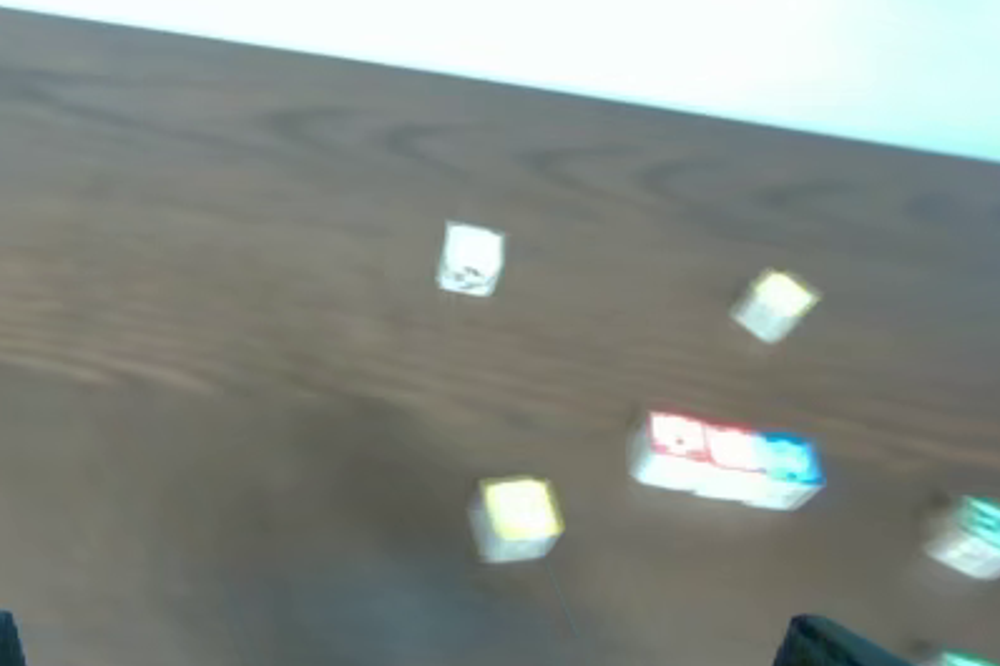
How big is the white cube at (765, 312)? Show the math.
Actual size ≈ 4.5 cm
Endpoints: (749, 331), (796, 279)
Size in pixels = sqrt((796 - 749)^2 + (331 - 279)^2) = 70 px
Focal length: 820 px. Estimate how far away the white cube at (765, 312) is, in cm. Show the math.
Distance from the camera = focal length * actual size / size in pixels = 820 * 4.5 / 70 = 52.7 cm
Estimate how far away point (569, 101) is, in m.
0.684
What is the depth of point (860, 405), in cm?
52.7
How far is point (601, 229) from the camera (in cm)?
59.2
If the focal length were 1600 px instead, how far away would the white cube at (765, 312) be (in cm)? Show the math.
Distance from the camera = focal length * actual size / size in pixels = 1600 * 4.5 / 70 = 102.9 cm
